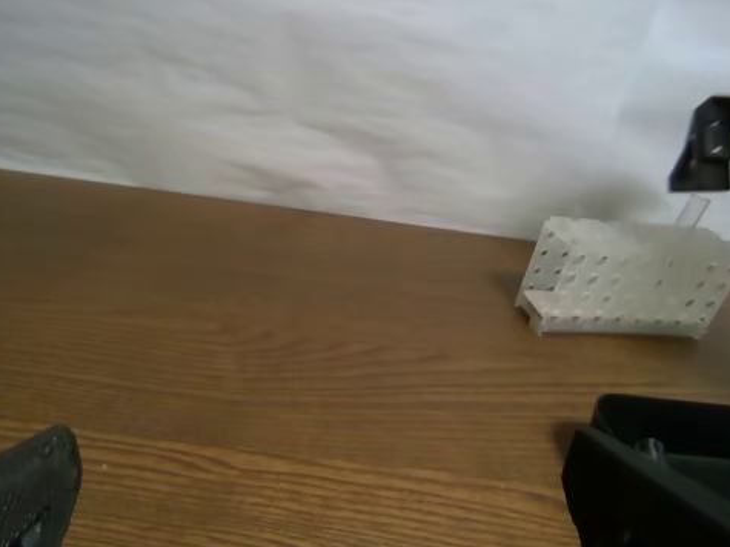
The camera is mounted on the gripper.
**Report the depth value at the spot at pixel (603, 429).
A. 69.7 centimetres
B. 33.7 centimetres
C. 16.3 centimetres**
B

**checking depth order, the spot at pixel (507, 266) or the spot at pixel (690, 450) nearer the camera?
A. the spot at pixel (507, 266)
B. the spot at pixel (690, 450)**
B

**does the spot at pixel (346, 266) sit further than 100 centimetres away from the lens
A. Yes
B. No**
B

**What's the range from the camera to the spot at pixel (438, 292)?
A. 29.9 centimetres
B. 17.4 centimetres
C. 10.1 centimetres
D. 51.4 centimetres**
D

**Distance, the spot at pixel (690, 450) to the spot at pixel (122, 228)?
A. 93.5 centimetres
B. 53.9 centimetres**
B

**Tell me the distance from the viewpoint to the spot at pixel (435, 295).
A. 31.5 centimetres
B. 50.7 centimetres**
B

